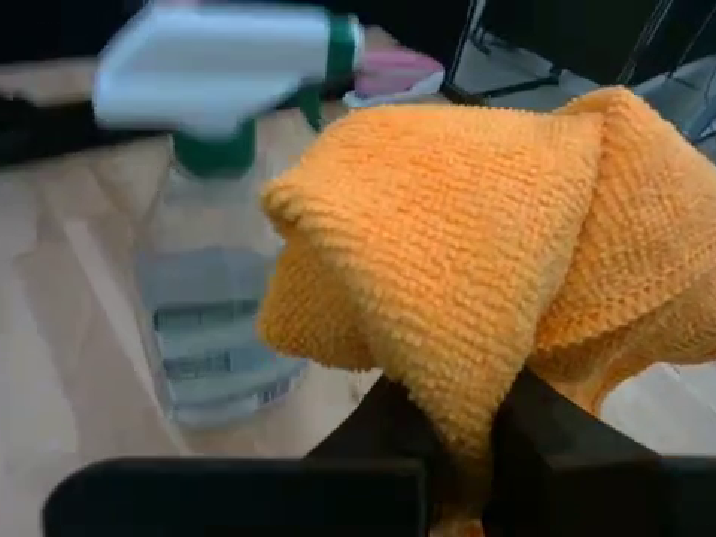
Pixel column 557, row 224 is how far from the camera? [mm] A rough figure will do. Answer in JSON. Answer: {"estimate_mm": 79}
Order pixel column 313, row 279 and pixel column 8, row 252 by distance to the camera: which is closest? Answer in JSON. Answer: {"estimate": "pixel column 313, row 279"}
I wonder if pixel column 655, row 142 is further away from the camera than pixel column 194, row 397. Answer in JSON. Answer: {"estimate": false}
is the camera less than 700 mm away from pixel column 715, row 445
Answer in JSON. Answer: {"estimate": true}
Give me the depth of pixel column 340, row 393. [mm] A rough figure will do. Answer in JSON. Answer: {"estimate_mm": 382}
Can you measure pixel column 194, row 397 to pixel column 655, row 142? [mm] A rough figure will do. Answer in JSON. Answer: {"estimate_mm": 285}
